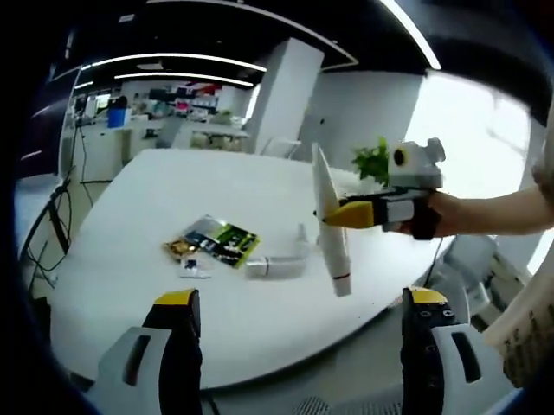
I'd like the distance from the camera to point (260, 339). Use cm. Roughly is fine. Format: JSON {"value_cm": 21}
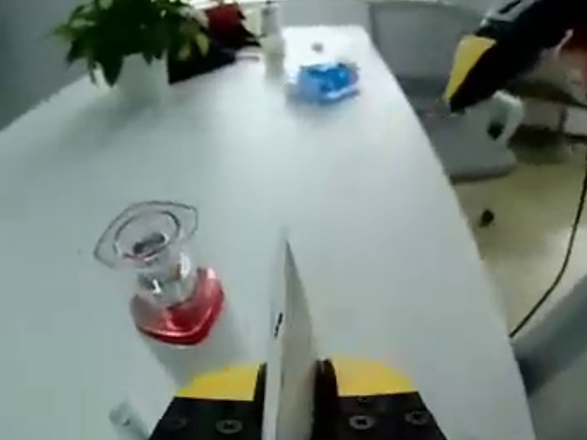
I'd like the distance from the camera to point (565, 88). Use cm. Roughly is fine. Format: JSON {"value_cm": 164}
